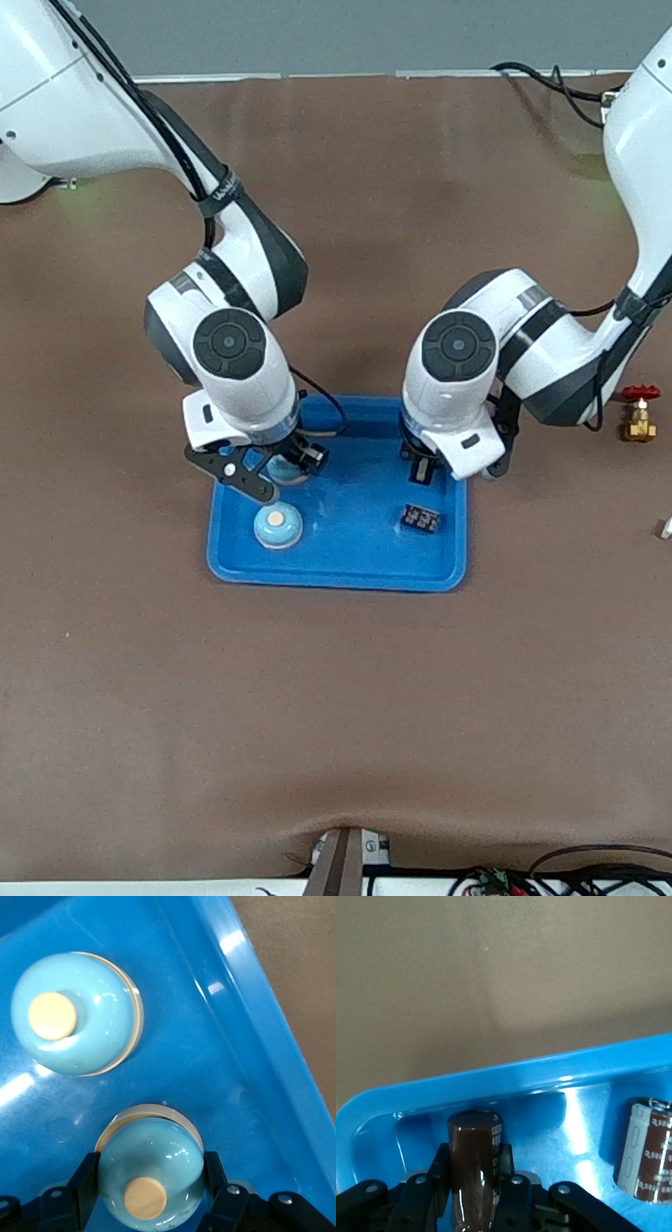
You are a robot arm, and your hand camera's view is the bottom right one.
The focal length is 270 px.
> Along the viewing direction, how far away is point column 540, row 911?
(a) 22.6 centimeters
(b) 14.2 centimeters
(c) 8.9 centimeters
b
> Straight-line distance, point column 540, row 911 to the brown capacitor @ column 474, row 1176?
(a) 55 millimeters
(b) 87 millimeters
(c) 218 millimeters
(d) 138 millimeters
d
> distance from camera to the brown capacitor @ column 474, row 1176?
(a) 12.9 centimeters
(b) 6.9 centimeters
a
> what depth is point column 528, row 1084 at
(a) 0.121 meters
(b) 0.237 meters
a
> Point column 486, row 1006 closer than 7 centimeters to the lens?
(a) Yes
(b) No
b
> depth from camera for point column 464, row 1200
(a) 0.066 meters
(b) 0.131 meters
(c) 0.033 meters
b
